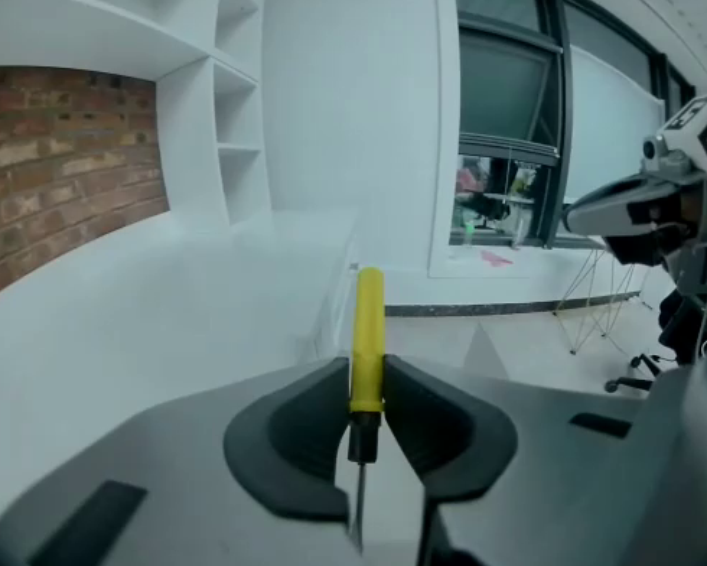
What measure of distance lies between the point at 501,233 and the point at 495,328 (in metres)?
0.718

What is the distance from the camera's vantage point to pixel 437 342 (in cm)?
115.3

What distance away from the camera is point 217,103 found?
1.888 ft

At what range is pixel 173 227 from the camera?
56.1cm

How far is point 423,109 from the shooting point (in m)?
0.776

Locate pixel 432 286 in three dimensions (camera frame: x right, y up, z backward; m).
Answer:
(0.457, -0.026, -1.224)

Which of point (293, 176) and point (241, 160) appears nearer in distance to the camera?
point (241, 160)

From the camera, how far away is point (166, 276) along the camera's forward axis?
1.102ft

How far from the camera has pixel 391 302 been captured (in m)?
1.295

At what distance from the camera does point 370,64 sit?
68.5 cm

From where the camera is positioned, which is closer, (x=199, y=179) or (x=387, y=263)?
(x=199, y=179)

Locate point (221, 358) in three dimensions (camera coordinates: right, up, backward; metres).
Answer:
(-0.128, -0.076, -0.193)

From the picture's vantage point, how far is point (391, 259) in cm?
117.1

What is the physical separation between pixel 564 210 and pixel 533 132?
659 mm

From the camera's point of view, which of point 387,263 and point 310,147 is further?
point 387,263

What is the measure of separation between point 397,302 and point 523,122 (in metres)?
1.569

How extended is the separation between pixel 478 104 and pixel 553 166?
0.691 m
